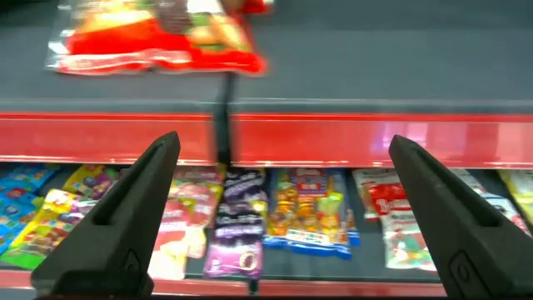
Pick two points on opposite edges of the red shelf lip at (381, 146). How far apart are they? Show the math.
True span ≈ 3.7 cm
Endpoints: (381, 167), (382, 113)
Span in the image = sqrt((382 - 381)^2 + (167 - 113)^2) = 54 px
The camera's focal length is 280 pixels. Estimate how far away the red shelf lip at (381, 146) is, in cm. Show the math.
Distance from the camera = focal length * true span / span in the image = 280 * 3.7 / 54 = 19.2 cm
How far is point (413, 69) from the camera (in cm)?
20.3
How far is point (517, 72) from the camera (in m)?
0.199
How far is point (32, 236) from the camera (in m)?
0.457
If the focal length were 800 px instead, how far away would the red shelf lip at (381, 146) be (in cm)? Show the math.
Distance from the camera = focal length * true span / span in the image = 800 * 3.7 / 54 = 54.8 cm
